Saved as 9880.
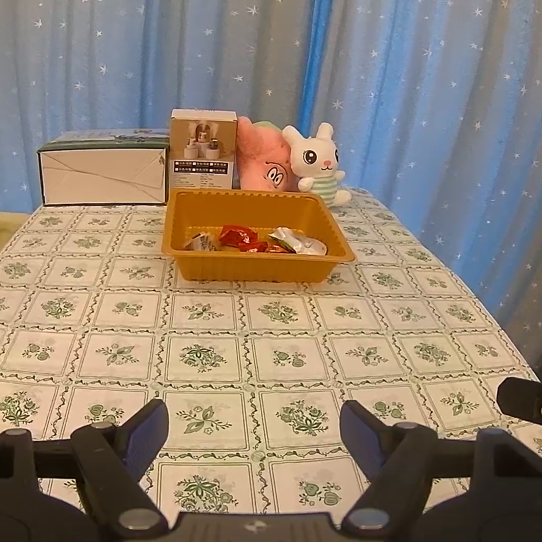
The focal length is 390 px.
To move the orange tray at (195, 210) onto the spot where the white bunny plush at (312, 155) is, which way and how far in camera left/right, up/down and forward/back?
222 mm to the right, 139 mm up and 78 mm forward.
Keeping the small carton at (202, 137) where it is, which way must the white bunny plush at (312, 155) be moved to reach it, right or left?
Left.
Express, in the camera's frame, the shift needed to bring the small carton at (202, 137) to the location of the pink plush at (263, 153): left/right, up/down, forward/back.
123 mm to the right, 15 mm down and 55 mm forward.
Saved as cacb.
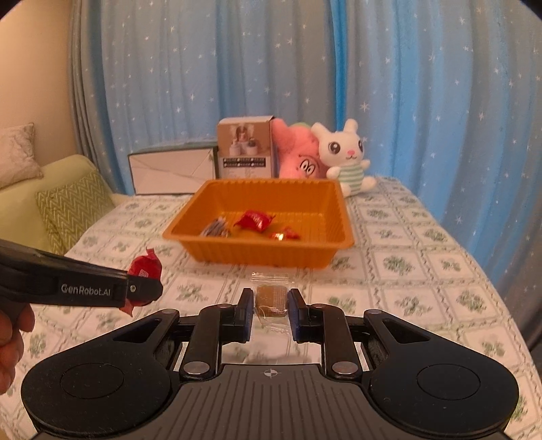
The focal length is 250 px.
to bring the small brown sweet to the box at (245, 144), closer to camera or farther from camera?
Farther.
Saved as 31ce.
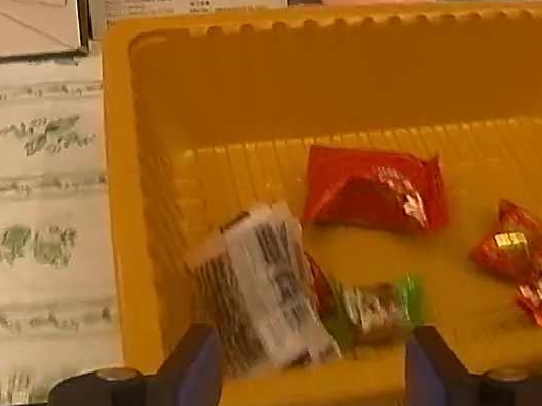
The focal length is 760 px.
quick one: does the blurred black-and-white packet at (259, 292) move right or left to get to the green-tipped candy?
Right.
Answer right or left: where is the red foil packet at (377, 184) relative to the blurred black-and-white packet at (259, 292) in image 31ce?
Right.
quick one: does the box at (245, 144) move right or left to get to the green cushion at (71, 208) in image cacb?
Left.
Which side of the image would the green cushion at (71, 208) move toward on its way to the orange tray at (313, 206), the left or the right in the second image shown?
Right.
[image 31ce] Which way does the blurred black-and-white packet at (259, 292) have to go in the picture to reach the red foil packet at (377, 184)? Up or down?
Up.
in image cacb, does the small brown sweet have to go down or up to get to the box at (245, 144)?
Up.
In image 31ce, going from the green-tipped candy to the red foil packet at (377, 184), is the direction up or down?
Up.
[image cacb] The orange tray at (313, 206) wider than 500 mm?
No.
